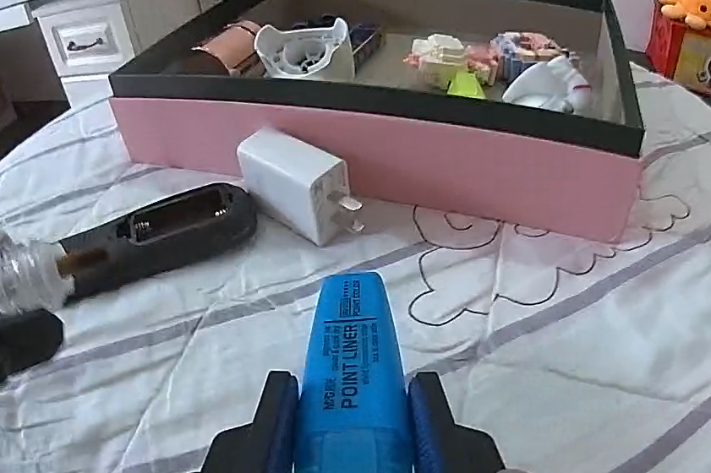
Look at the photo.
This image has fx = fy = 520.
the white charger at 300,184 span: 6.4cm
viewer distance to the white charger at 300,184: 21.3cm
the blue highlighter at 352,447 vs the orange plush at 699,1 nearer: the blue highlighter
